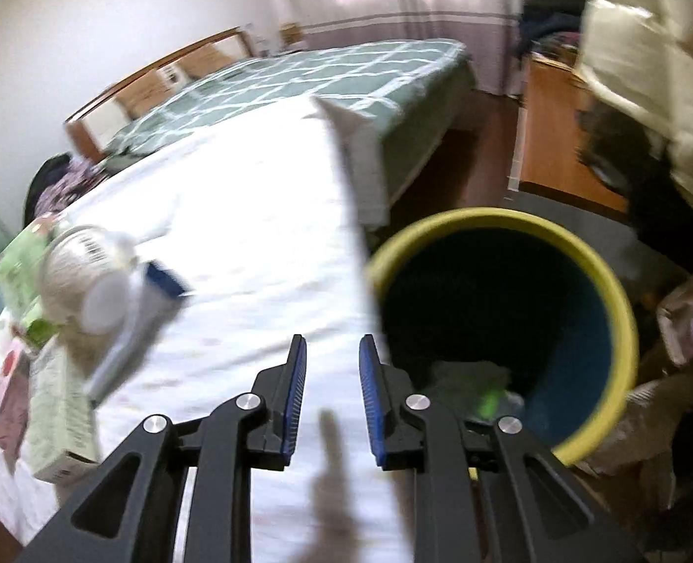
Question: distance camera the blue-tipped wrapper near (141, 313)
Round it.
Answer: 7 inches

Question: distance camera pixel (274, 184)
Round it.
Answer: 11 inches

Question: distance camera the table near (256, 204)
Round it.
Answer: 10 inches

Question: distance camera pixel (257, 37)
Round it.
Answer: 94 inches

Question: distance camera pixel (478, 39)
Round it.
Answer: 70 inches

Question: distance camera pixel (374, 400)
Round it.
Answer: 3 inches

